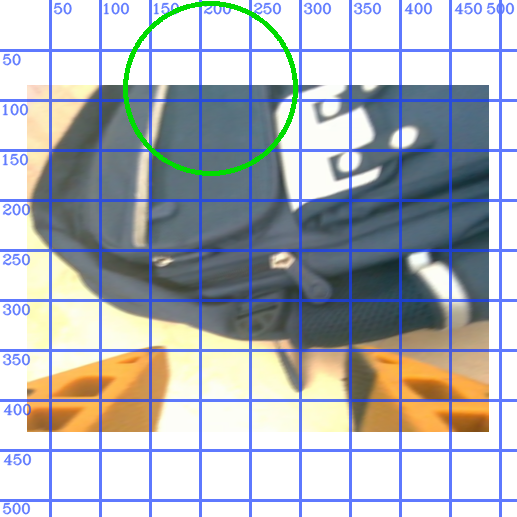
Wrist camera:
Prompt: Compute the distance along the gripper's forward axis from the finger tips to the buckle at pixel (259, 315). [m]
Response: 0.059

